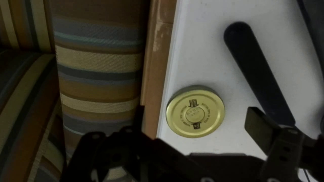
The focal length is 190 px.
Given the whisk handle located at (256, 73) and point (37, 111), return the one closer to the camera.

Should be the whisk handle located at (256, 73).

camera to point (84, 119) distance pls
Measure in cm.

It's roughly 27.9 cm from the lens.

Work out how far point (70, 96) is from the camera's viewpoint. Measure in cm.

Approximately 26.9 cm.

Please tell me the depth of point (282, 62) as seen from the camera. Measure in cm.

It's roughly 19.2 cm from the lens.

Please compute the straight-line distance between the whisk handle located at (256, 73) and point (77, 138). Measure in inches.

~10.7 in

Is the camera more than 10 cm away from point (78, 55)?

Yep

